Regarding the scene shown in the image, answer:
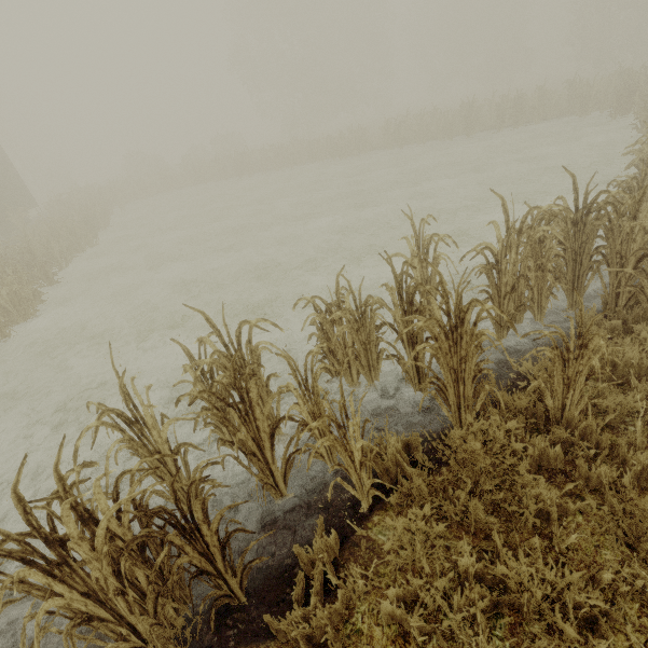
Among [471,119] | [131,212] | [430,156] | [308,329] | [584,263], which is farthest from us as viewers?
[131,212]

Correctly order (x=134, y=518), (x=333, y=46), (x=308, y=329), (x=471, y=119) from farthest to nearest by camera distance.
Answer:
(x=333, y=46) → (x=471, y=119) → (x=308, y=329) → (x=134, y=518)

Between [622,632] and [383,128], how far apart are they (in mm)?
24329

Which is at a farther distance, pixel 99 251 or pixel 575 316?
pixel 99 251

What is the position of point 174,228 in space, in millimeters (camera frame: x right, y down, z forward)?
(-7675, -4935, 17621)

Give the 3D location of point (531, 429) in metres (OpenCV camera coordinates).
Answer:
(2.14, 1.09, 3.58)

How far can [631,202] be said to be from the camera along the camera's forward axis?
12.4 feet

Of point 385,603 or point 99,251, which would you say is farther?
point 99,251

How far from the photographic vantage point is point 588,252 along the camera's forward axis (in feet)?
15.2

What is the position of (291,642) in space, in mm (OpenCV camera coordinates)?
(-236, 2325, 2570)

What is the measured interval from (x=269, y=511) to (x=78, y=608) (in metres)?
1.69

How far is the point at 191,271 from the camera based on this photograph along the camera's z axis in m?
11.6

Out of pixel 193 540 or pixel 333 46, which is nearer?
pixel 193 540

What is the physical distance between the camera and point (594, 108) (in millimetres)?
18775

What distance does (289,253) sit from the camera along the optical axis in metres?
11.1

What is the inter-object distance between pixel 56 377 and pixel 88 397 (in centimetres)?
162

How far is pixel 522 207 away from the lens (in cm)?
990

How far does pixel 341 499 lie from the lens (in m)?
3.43

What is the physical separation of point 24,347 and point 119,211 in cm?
2011

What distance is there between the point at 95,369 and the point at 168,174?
84.0ft

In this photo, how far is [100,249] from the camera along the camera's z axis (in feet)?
55.0

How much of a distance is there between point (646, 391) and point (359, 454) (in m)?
3.05
